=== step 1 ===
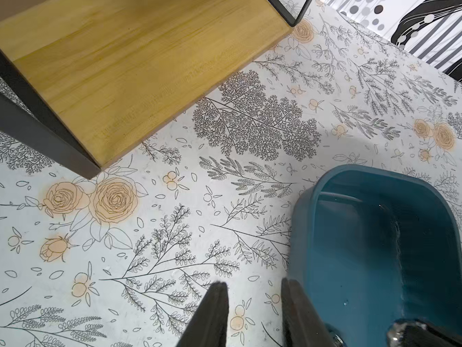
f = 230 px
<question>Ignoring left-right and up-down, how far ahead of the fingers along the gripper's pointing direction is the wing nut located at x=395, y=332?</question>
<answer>About 3.6 cm along the axis.</answer>
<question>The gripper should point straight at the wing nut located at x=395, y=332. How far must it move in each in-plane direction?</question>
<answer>The offset is 10.6 cm to the right and 9.4 cm down.</answer>
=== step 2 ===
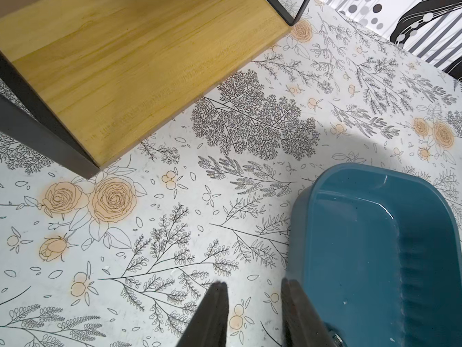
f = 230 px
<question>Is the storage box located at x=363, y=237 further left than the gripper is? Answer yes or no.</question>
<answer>no</answer>
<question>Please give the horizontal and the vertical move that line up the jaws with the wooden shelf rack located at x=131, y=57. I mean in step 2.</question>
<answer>Just 12.3 cm to the left and 6.7 cm up.</answer>
